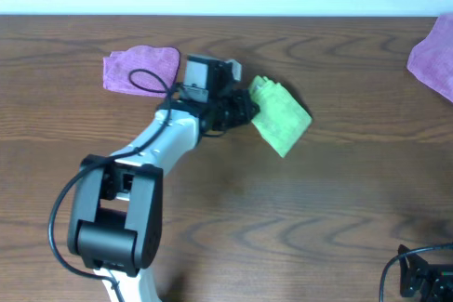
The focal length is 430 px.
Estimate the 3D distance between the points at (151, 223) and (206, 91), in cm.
29.2
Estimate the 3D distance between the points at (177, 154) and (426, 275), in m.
0.40
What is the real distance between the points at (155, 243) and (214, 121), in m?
0.31
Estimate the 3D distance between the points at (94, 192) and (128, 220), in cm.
5.1
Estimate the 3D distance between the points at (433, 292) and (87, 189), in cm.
47.0
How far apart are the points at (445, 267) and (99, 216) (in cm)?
46.1
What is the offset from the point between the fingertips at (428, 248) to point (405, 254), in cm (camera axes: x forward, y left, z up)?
-3.7, 4.9, -0.1
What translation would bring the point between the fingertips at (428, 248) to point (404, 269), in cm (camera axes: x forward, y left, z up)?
-3.8, 5.0, -2.5
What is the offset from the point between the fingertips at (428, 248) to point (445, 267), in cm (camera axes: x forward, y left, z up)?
-9.0, 0.9, -0.9
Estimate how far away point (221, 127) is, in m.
0.85
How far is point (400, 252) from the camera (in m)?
0.67
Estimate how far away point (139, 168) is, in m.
0.50
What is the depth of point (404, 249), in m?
0.65
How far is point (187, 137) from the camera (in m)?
0.65
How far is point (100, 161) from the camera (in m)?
0.50
